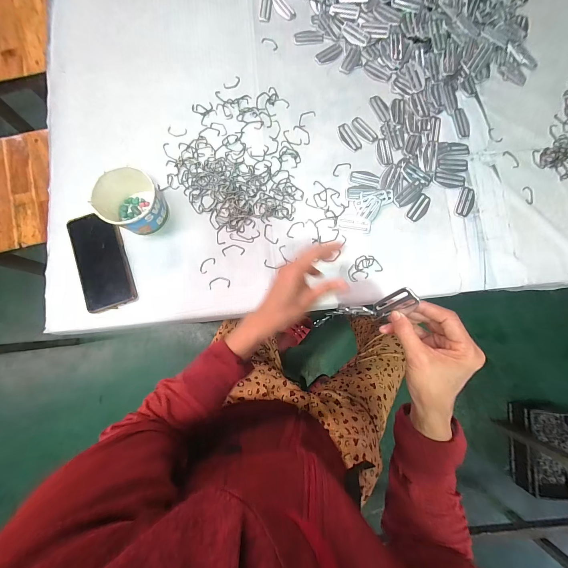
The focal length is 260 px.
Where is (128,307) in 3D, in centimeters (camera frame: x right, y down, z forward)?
(-26.3, 4.0, 43.6)

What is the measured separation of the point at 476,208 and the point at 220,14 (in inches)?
24.72

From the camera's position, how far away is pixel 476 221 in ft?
1.560

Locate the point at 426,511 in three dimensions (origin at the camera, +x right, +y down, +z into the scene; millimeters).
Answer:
(160, 255, 290)

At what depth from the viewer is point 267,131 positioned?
1.603ft

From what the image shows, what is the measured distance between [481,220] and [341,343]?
78.7 cm

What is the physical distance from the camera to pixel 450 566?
261mm

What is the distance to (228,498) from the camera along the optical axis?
0.499ft

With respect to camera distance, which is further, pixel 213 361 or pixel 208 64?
pixel 208 64

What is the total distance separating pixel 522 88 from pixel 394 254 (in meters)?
0.444

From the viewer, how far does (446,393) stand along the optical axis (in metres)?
0.257

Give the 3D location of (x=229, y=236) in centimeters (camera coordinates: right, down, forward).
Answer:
(-9.7, -8.5, 46.0)

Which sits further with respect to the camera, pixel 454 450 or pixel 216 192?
pixel 216 192

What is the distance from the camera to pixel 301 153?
486mm

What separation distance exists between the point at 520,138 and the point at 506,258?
0.790 ft

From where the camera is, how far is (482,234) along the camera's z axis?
0.472 metres

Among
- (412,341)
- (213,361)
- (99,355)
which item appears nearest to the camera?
(412,341)

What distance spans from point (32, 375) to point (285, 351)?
1202 mm

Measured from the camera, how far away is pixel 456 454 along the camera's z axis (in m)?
0.271

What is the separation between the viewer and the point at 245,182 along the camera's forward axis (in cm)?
47.3

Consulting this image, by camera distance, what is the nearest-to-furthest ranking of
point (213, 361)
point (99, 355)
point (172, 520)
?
1. point (172, 520)
2. point (213, 361)
3. point (99, 355)

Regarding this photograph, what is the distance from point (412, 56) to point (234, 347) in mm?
633
